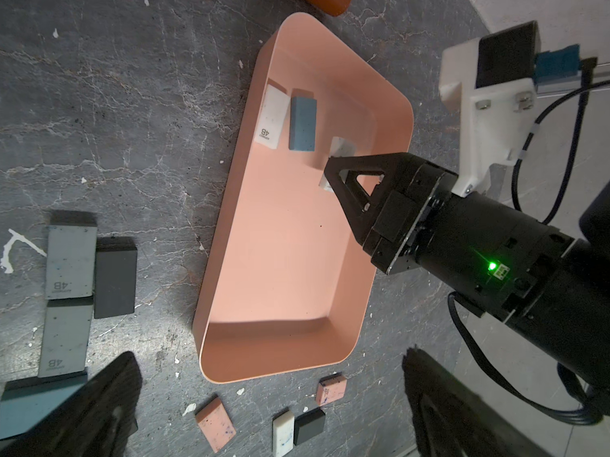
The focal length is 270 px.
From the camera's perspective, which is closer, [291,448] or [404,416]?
[291,448]

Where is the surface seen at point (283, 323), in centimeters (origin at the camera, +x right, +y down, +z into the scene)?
(-2.4, 9.3, 28.8)

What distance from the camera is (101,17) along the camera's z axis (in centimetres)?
14.4

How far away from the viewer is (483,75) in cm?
15.9

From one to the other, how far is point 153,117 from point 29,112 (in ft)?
0.217

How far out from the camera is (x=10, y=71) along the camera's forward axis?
0.408 ft

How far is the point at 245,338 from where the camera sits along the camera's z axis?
25.1 centimetres

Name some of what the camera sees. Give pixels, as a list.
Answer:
- white eraser (339, 146)

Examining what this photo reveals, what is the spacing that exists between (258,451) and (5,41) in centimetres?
38.9

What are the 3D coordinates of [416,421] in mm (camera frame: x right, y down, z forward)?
(35, 59, 96)

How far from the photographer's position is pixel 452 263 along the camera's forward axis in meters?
0.164

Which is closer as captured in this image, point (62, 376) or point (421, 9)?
point (62, 376)

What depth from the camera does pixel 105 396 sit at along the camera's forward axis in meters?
0.073

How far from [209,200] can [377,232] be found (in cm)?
12.9

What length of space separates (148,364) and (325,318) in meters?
0.192

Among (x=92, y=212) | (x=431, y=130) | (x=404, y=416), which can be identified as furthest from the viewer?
(x=404, y=416)

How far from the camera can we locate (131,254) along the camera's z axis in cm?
17.4

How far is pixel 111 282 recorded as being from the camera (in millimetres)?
169
